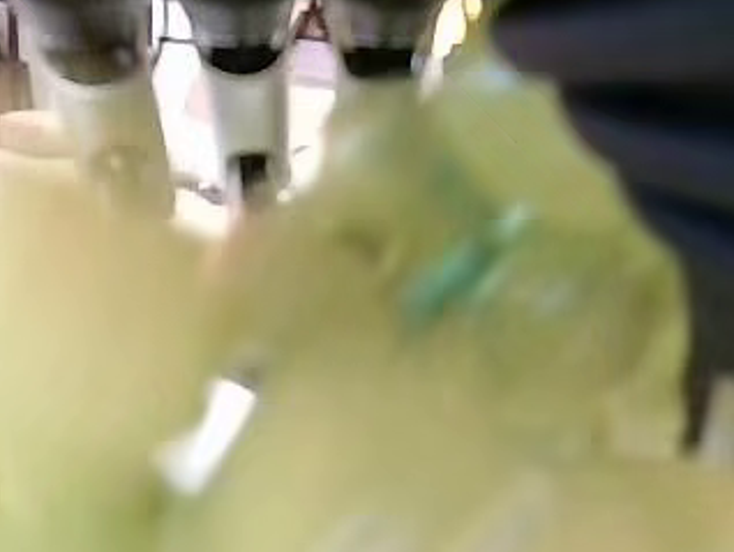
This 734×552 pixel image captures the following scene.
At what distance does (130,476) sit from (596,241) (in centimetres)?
8.7

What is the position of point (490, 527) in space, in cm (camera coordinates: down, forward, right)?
(3.5, 9.9, 1.7)

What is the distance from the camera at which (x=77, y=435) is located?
12.2cm

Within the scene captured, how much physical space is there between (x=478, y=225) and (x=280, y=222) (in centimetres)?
3.6

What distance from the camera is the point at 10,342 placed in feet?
0.405

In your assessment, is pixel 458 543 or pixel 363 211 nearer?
pixel 458 543

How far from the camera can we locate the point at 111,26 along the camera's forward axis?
90mm

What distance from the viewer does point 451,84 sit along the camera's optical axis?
4.85 inches

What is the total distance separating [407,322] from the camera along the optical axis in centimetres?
12.5

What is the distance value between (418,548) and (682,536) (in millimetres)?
38

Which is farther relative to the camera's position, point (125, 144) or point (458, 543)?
point (125, 144)

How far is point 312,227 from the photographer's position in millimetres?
134

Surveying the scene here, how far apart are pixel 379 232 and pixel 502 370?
33mm

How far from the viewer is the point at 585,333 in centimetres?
11.5

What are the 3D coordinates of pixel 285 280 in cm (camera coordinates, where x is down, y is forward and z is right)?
(0.1, 13.2, -1.5)

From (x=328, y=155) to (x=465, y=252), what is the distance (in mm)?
31

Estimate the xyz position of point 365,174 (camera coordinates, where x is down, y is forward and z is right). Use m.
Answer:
(-0.018, 0.131, 0.000)

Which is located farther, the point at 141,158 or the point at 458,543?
the point at 141,158

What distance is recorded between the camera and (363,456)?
0.361 feet

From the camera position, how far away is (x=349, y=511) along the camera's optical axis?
0.105 metres
